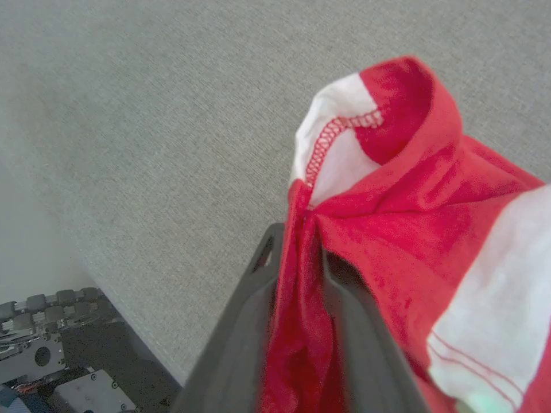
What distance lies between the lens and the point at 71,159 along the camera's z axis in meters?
0.212

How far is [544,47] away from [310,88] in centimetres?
14.7

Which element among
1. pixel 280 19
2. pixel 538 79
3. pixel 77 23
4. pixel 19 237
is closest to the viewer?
pixel 538 79

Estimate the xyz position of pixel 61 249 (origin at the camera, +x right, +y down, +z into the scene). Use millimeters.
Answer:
(-149, 30, 204)

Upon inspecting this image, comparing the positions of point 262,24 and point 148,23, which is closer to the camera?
point 262,24

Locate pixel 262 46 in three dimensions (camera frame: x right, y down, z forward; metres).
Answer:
(-0.009, -0.108, 0.192)

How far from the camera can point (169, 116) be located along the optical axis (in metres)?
0.196

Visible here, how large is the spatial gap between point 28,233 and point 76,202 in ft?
0.153

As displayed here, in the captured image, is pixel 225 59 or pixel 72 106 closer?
pixel 225 59

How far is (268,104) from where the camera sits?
181mm

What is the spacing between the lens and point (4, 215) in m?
0.223

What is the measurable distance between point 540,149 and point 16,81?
0.384 metres

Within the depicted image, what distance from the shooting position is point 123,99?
0.208 m

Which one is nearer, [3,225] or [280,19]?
[280,19]

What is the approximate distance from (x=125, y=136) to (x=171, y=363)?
5.95 inches

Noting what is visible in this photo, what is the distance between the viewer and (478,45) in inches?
6.50

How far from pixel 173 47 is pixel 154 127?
0.063 meters

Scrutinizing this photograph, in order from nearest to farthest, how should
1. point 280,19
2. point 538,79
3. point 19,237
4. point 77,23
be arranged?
point 538,79, point 280,19, point 19,237, point 77,23

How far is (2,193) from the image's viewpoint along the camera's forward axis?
228 millimetres

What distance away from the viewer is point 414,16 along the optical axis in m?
0.178

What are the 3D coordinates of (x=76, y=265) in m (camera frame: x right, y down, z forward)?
(-0.135, 0.040, 0.197)

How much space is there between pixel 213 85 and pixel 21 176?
170 millimetres

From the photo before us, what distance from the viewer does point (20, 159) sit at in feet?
0.746
